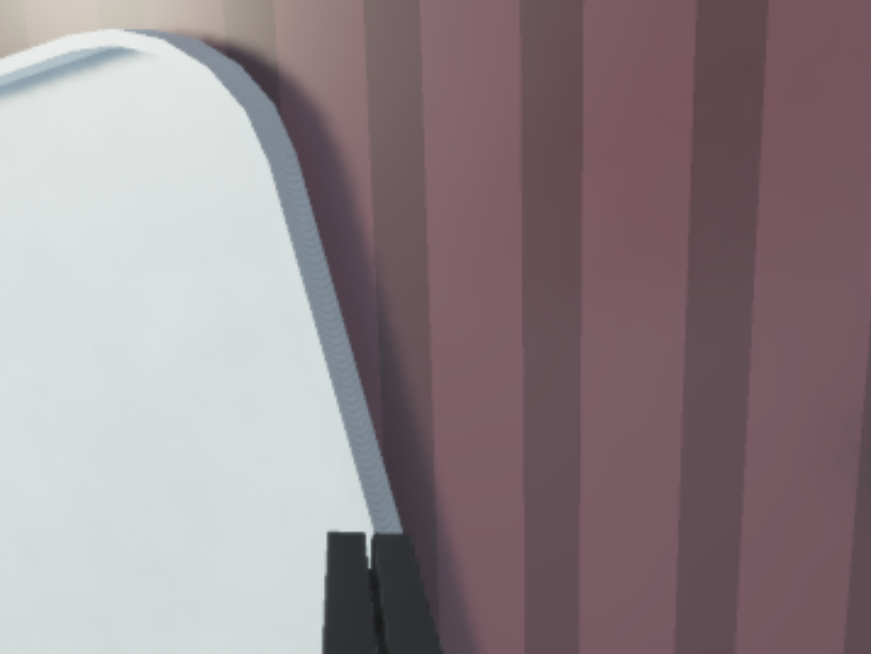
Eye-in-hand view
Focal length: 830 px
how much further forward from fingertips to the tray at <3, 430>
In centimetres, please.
Around 16.4 centimeters to go.
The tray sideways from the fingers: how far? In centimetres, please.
Looks like 12.0 centimeters left.
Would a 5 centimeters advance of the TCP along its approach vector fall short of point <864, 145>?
yep
